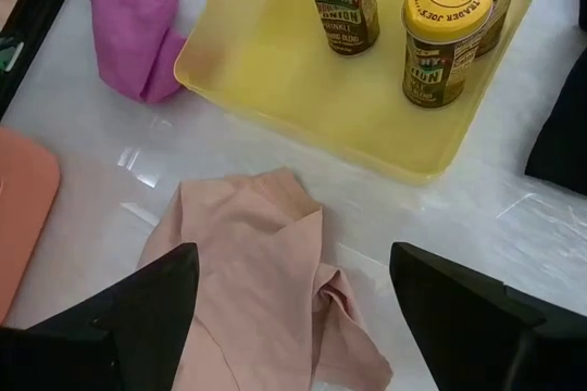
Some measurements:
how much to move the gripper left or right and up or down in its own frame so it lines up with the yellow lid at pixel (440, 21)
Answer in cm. right 9.3, up 8.1
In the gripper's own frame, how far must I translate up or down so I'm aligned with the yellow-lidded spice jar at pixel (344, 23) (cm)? up 8.9
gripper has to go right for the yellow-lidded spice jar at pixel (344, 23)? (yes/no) yes
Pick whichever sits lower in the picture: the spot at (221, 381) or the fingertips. the spot at (221, 381)
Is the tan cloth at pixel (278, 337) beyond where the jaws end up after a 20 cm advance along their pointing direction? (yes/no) no
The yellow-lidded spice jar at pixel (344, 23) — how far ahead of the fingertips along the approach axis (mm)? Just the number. 236
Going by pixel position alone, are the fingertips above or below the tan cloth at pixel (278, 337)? above
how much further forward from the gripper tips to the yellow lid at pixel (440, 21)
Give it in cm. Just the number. 13.5
